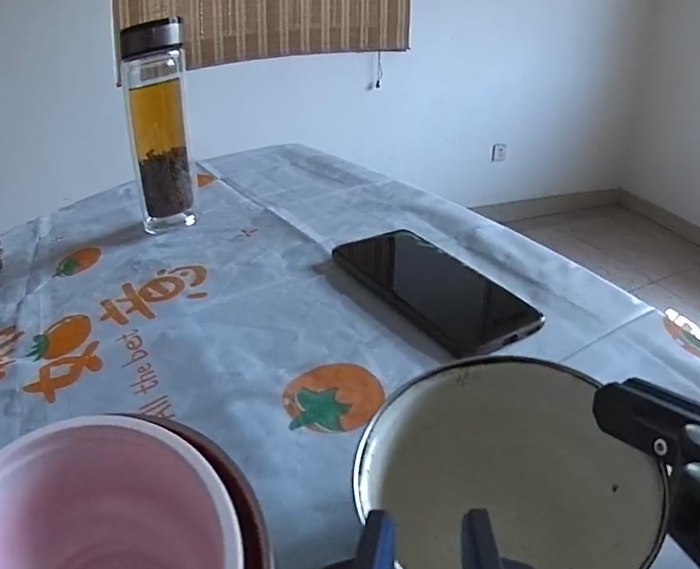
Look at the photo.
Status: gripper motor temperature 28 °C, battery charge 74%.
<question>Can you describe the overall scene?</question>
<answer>A table with a printed cloth stands in a plain room with white walls and a tiled floor. On it are a clear bottle of amber liquid, a dark phone, and some bowls in the foreground. Parts of a black gripper show at the lower and right edges, and a striped brown blind hangs at the back.</answer>
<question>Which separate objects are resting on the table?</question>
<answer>A bottle, a phone and some bowls</answer>
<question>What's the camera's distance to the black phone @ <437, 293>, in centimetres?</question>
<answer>32.0</answer>
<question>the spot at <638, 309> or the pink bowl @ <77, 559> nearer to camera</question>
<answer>pink bowl @ <77, 559></answer>
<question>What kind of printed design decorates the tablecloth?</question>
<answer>Orange fruits with green leaves, and orange lettering</answer>
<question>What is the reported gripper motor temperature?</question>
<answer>28 °C</answer>
